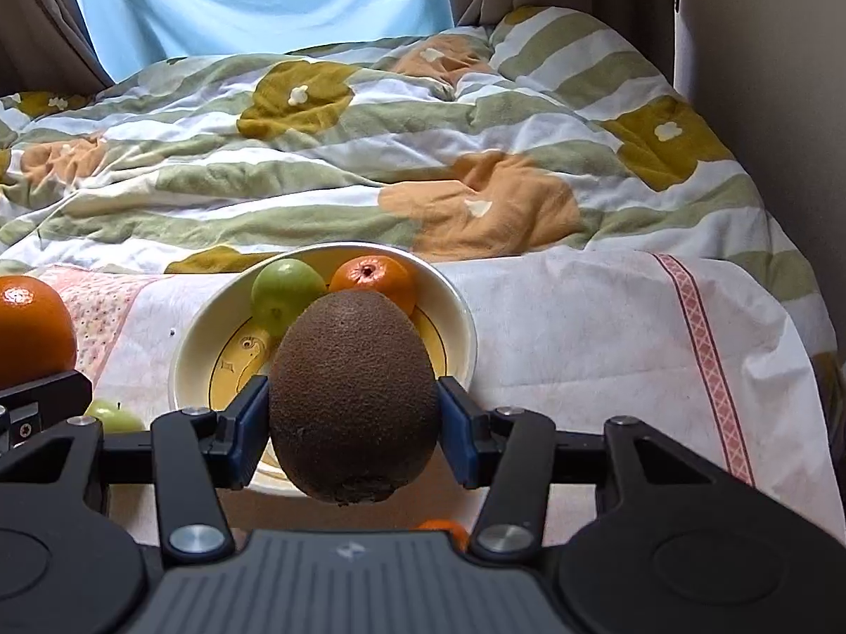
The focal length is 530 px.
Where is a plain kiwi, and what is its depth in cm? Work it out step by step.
Location: (354, 393)
Edges: (269, 403), (437, 389)
Size in pixels = sqrt((437 - 269)^2 + (403 - 389)^2) = 169 px
Actual size ≈ 4.0 cm
Distance = focal length * actual size / size in pixels = 530 * 4.0 / 169 = 12.5 cm
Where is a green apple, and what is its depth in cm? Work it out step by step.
Location: (288, 285)
Edges: (255, 319), (309, 266)
Size in pixels = sqrt((309 - 255)^2 + (319 - 266)^2) = 76 px
Actual size ≈ 5.2 cm
Distance = focal length * actual size / size in pixels = 530 * 5.2 / 76 = 36.3 cm
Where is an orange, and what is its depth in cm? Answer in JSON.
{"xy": [10, 336], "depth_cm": 15.7}
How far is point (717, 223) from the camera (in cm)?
54.5
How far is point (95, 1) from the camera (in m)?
1.434
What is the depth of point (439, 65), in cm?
105.7
